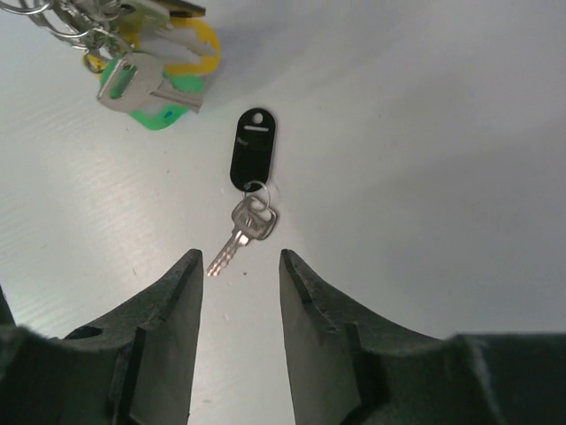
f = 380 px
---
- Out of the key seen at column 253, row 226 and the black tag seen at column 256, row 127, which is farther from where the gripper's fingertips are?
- The black tag.
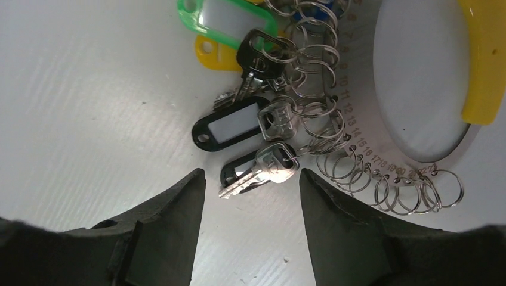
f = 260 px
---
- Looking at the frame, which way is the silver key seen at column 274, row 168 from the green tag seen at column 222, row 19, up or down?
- Down.
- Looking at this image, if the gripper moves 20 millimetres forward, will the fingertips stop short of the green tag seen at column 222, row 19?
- Yes.
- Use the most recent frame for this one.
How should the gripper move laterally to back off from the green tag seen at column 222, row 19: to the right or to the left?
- Right.
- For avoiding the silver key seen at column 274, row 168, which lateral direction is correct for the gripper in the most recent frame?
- Left.
